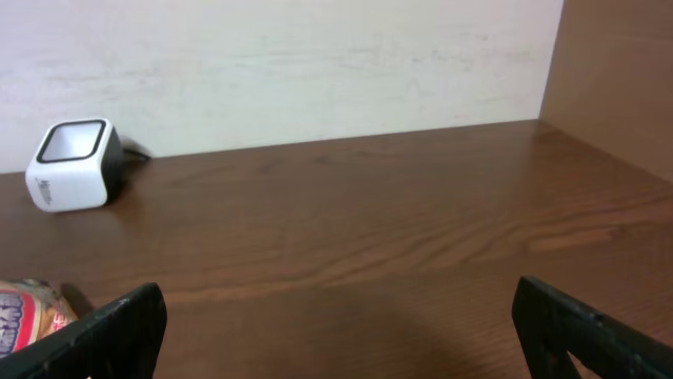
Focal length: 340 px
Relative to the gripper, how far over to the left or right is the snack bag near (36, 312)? left: 21.8 cm
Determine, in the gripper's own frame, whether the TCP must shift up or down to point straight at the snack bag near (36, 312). down
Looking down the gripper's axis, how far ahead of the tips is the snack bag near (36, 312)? approx. 11.3 cm
